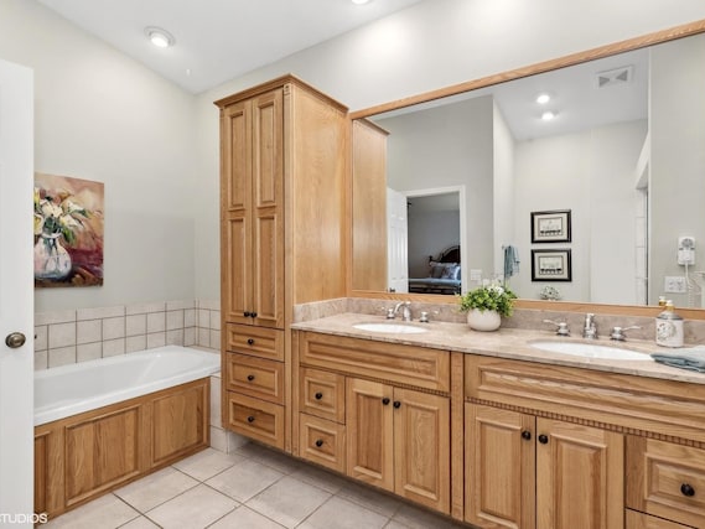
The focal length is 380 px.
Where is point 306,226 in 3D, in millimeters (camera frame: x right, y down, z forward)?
(-281, -232, 2293)

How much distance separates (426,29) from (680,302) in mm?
1980

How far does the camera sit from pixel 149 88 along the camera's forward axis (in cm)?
319

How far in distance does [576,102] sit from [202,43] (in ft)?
8.59

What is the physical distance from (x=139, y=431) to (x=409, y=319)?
69.8 inches

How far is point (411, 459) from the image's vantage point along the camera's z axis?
178 cm

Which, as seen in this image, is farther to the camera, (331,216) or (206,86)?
(206,86)

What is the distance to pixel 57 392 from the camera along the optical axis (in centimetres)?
256

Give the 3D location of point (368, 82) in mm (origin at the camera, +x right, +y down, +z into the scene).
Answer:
(104, -1227, 2574)

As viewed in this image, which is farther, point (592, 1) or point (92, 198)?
point (92, 198)

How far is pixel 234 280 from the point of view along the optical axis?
2.43 m

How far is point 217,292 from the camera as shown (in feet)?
11.2

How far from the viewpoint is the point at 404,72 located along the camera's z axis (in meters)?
2.43

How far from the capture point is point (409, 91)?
2.42 metres

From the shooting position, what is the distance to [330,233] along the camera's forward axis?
2499 millimetres

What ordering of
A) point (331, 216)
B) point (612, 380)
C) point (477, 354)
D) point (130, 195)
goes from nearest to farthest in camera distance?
point (612, 380), point (477, 354), point (331, 216), point (130, 195)

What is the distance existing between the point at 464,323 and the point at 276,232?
3.96ft

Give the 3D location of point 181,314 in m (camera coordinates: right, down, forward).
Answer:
(-1.57, 0.45, 3.46)

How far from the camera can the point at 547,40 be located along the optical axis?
1996mm

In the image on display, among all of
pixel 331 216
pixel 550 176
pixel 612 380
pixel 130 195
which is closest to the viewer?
pixel 612 380

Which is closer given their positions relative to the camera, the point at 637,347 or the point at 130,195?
the point at 637,347

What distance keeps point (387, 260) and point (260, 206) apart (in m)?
0.89

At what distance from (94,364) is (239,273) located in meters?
1.42
